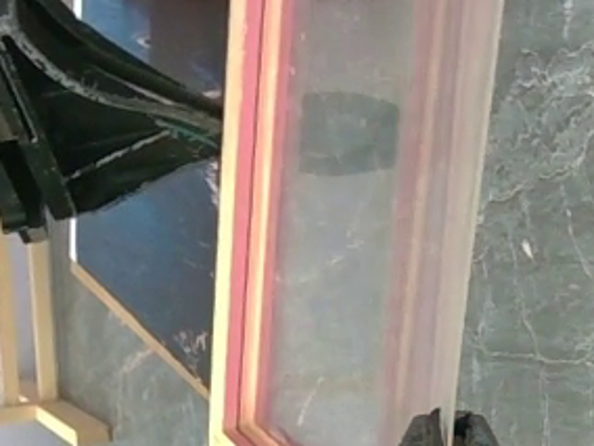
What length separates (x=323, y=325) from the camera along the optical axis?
378mm

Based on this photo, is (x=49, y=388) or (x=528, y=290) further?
(x=49, y=388)

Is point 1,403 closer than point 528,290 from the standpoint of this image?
No

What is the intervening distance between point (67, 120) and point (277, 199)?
0.289 feet

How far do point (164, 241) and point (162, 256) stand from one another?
10mm

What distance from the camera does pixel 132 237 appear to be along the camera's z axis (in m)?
0.58

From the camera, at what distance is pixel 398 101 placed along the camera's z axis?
0.33 m

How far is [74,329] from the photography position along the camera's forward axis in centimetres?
73.1

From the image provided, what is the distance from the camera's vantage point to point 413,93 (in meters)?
0.32

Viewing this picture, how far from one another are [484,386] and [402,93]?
0.356 feet

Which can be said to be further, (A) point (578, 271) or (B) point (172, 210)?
(B) point (172, 210)

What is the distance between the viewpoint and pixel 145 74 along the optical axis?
0.39m

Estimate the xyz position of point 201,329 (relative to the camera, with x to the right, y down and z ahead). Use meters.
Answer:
(-0.048, 0.056, 0.485)

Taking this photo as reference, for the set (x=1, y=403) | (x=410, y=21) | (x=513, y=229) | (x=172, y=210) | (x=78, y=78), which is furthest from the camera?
(x=1, y=403)

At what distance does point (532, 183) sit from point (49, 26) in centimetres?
20.3

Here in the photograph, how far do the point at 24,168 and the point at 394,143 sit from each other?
0.485 feet

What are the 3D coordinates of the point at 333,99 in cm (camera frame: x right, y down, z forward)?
(1.6, -4.8, 36.9)

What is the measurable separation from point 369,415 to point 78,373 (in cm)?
42.9

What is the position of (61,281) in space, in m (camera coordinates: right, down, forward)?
(-0.181, 0.049, 0.756)

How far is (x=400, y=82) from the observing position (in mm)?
327

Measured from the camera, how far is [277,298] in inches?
16.12

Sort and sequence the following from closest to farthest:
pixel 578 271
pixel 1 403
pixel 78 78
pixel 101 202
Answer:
pixel 578 271
pixel 78 78
pixel 101 202
pixel 1 403

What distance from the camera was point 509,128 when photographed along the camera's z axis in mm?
272
